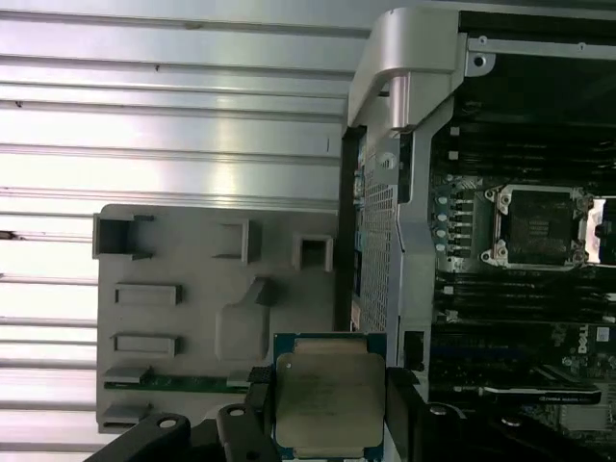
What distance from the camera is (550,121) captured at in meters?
0.331

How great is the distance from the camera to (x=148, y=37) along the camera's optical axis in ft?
1.125

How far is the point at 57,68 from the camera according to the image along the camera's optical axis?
342 millimetres

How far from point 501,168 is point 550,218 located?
0.063 metres

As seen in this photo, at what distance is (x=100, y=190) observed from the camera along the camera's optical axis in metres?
0.347

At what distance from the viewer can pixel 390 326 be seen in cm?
20.2

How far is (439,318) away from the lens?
0.342m

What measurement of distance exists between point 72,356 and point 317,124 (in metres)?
0.313

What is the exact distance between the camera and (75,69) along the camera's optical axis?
0.343 meters

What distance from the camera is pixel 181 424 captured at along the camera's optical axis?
97 millimetres

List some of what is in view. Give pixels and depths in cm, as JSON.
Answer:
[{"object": "cpu", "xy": [327, 398], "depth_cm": 14.4}, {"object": "socket", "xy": [534, 226], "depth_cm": 34.1}, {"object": "grey holder tray", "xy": [193, 319], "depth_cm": 34.7}]

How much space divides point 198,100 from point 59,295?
0.727ft

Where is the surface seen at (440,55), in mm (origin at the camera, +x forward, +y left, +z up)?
(184, -65, 88)

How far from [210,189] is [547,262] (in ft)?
1.031

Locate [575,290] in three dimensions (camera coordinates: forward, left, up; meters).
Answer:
(0.343, -0.244, -0.050)
